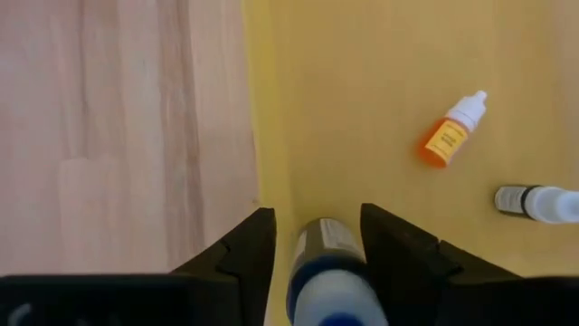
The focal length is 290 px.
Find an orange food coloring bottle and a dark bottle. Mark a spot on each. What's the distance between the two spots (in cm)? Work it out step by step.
Orange food coloring bottle: pixel (449, 136), depth ≈ 16.2 cm
Dark bottle: pixel (534, 201), depth ≈ 14.2 cm
Difference across the image ≈ 4.6 cm
Depth difference = 16.2 - 14.2 = 2.0 cm
Distance = √(difference across the image² + depth difference²) = √(4.6² + 2.0²) = 5.0 cm
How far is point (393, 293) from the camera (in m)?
0.08
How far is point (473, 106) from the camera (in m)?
0.17
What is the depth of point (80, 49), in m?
0.18
